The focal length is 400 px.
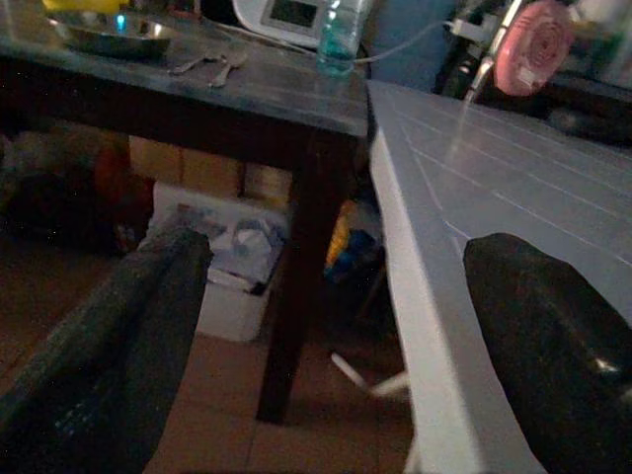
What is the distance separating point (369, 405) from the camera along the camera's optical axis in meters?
0.94

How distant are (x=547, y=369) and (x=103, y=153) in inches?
46.92

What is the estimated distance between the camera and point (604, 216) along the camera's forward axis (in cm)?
37.9

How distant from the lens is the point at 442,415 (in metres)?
0.16

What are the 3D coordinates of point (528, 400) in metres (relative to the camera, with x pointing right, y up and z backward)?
(0.039, -0.032, -0.074)

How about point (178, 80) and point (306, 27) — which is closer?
point (178, 80)

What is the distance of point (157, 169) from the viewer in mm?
1042

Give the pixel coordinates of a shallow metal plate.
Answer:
(111, 34)

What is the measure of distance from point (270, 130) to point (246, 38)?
1.322ft

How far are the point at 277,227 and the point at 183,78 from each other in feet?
1.86

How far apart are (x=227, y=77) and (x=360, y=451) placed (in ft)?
2.58

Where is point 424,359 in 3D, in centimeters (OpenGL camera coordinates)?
(5.2, -6.3, -19.4)

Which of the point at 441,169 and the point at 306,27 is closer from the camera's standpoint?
the point at 441,169

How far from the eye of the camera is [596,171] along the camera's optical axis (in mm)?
519

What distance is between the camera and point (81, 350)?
0.185ft

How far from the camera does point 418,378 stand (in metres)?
0.19

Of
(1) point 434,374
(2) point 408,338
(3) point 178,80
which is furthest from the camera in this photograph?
(3) point 178,80

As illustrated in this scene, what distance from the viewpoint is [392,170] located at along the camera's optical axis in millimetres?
369
